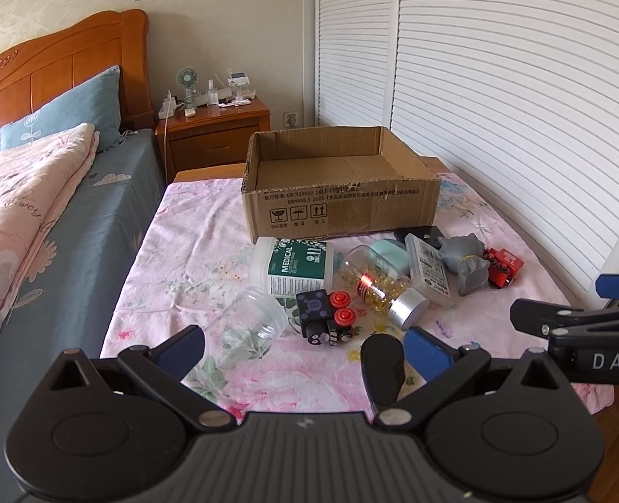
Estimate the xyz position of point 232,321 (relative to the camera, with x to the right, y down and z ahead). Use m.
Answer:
(-0.077, 0.070, 0.296)

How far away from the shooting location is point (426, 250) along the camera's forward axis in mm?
343

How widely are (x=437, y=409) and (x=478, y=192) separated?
2.263ft

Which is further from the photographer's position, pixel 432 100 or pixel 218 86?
pixel 218 86

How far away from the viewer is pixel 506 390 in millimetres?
60

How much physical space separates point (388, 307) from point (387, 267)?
0.041 metres

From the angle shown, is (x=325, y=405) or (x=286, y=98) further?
(x=286, y=98)

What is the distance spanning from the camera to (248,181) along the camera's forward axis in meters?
0.369

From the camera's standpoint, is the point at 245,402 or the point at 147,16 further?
the point at 147,16

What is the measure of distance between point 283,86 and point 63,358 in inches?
64.93

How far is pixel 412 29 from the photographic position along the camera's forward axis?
0.636 m

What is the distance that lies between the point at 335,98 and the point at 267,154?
93.7 centimetres

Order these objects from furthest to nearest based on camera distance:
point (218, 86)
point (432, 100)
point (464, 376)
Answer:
point (218, 86), point (432, 100), point (464, 376)

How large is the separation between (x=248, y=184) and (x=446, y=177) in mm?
382

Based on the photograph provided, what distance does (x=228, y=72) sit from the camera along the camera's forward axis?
1.308 meters

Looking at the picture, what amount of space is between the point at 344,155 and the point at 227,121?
0.739 m

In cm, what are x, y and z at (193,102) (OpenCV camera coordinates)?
(-51.9, -67.0, 119.0)

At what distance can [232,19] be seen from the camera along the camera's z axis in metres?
1.138

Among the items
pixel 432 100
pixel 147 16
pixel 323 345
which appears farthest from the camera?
pixel 147 16

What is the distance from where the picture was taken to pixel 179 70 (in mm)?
1201

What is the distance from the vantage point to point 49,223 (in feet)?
1.893

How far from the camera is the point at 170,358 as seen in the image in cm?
10.2

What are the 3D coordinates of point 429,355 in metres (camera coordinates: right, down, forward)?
(0.049, 0.042, 0.114)
